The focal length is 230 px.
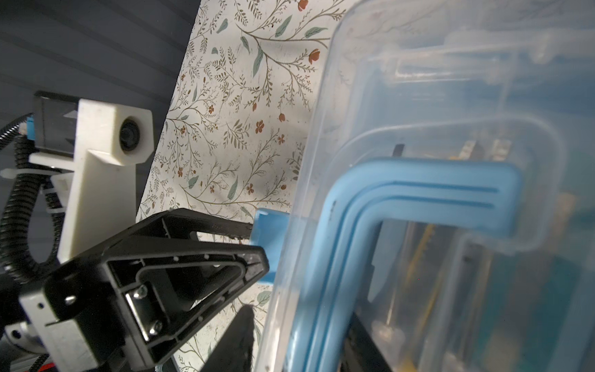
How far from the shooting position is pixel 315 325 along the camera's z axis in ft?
0.26

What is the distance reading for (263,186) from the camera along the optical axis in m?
0.29

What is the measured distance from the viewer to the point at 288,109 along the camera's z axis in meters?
0.28

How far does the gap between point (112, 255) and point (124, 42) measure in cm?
48.9

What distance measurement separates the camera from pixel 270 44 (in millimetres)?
315

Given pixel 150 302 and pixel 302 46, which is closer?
pixel 150 302

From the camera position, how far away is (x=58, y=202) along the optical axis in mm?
142

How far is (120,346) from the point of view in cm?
12.4

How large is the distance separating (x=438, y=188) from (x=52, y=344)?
0.18 metres

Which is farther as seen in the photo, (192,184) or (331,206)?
(192,184)

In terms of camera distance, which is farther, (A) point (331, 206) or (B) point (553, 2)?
(B) point (553, 2)

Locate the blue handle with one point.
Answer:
(423,193)

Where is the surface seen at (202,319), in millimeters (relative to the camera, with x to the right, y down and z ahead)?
(-56, 73, 134)

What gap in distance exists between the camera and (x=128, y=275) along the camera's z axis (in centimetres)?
12.0

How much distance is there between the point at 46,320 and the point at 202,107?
356mm

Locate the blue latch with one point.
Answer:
[266, 235]

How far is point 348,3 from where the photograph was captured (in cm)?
24.7

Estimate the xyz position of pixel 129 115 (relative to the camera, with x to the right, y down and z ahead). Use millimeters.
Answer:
(-99, -39, 134)

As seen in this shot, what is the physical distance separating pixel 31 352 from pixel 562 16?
363 millimetres
